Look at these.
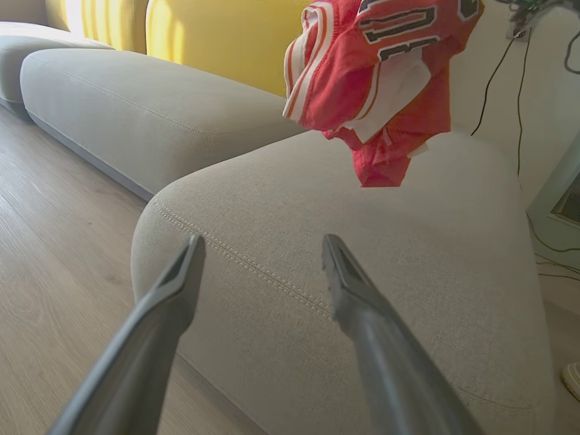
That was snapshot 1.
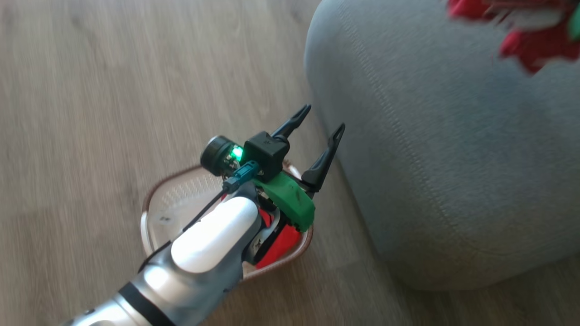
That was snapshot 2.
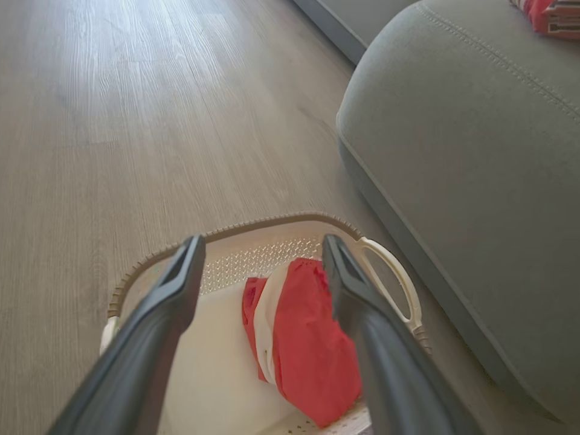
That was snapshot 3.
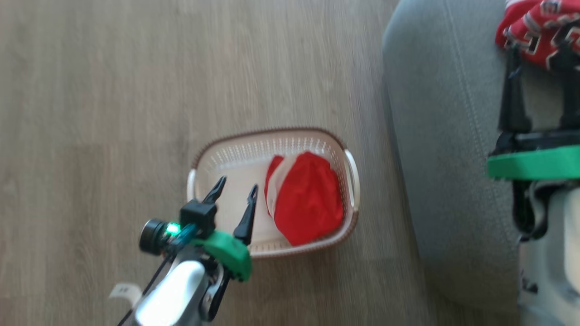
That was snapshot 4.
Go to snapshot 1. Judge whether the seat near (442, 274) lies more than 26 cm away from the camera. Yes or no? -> yes
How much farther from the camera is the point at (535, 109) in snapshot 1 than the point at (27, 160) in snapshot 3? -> 61.8 cm
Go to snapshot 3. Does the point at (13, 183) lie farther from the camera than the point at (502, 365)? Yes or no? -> yes
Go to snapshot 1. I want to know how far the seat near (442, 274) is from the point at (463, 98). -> 119.4 cm
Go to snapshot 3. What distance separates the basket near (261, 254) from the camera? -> 37.8 cm
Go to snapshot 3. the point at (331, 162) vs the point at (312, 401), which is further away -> the point at (331, 162)
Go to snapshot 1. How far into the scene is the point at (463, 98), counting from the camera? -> 125.3 cm
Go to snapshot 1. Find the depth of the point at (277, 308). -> 33.0 cm
